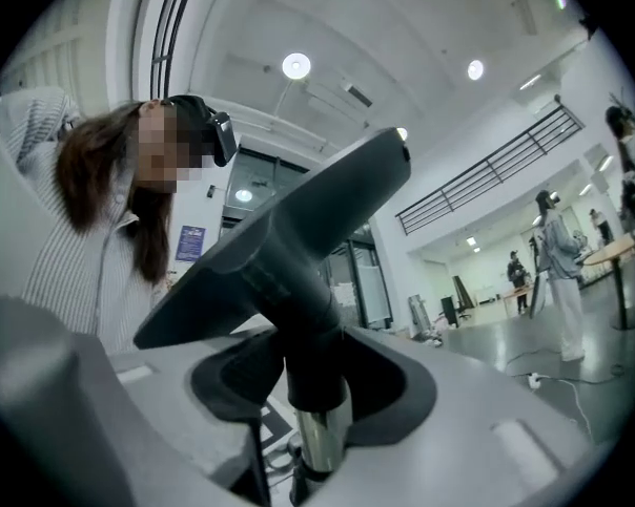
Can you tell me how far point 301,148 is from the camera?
10.988 ft

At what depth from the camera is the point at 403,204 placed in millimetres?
4621

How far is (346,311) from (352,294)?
380 mm

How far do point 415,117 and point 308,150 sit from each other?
3.11 m

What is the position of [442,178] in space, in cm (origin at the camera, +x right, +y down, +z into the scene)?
(347.4, -205.8, 351.4)

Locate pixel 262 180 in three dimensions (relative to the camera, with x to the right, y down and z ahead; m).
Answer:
(-1.105, -1.476, 2.911)

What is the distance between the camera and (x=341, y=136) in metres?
3.39

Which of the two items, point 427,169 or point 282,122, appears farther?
point 427,169

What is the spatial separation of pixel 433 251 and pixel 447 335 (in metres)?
2.75

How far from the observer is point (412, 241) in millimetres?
4266

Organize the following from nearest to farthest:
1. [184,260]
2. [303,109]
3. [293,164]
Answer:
[184,260] < [303,109] < [293,164]

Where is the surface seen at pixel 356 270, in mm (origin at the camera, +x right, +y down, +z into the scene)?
(824, 353, 3261)

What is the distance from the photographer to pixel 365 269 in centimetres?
357.1

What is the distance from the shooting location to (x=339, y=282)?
116.76 inches

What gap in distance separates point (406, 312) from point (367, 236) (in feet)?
6.84

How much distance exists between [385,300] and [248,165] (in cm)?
427.8

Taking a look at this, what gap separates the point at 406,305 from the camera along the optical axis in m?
3.42

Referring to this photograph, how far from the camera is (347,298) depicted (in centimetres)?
294.1

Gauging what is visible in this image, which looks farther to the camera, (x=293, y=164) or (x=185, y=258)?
(x=293, y=164)

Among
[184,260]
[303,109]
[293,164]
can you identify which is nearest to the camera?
[184,260]

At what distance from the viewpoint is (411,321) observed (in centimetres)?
331.6

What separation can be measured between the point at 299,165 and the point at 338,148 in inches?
41.90

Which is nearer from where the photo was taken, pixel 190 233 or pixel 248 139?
pixel 190 233
